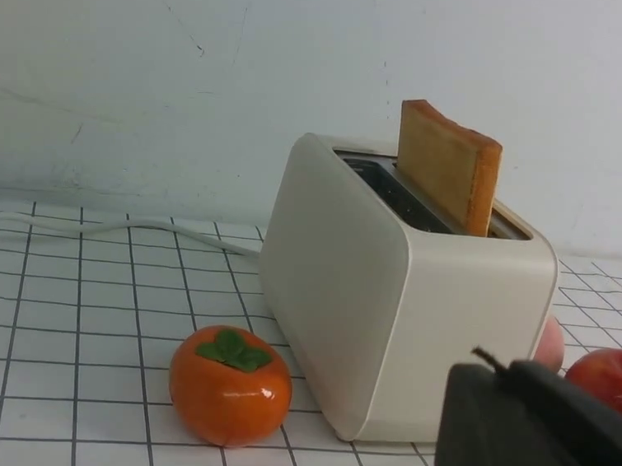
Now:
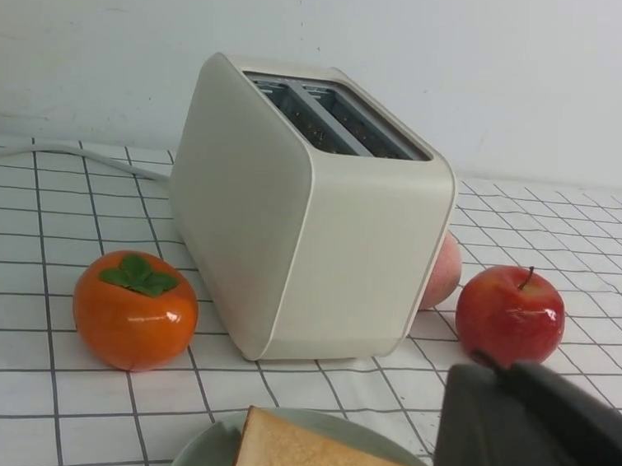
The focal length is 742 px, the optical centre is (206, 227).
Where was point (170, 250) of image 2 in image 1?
[261, 325]
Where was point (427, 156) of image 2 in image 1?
[527, 235]
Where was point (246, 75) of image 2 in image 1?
[337, 154]
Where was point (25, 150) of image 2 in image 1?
[121, 225]
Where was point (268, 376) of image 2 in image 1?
[363, 458]
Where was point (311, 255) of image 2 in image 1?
[408, 334]
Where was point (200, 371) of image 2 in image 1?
[294, 450]
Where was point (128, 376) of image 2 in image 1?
[222, 452]
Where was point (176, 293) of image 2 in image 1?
[270, 369]
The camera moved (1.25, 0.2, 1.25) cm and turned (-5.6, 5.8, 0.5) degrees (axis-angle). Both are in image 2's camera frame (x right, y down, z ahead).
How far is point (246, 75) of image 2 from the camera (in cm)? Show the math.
Same point in image 1: (337, 154)
Lens distortion: small
Corrected for the turn = (337, 154) rotated by (5.6, -5.8, -0.5) degrees = (261, 80)
Disparity in x = 261 - 246 = 15 px
Pixels from centre = 261 - 206 = 55 px
Depth = (focal length * move right - pixels from centre * move ahead) / disparity = (742 * 1.25 - 55 * 1.25) / 15 = (927.5 - 68.75) / 15 = 858.75 / 15 = 57.2 cm
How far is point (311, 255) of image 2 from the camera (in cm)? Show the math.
Same point in image 1: (408, 334)
Lens distortion: small
Corrected for the turn = (408, 334) rotated by (5.6, -5.8, -0.5) degrees = (328, 258)
Disparity in x = 328 - 311 = 17 px
Pixels from centre = 328 - 206 = 122 px
Depth = (focal length * move right - pixels from centre * move ahead) / disparity = (742 * 1.25 - 122 * 1.25) / 17 = (927.5 - 152.5) / 17 = 775 / 17 = 45.6 cm
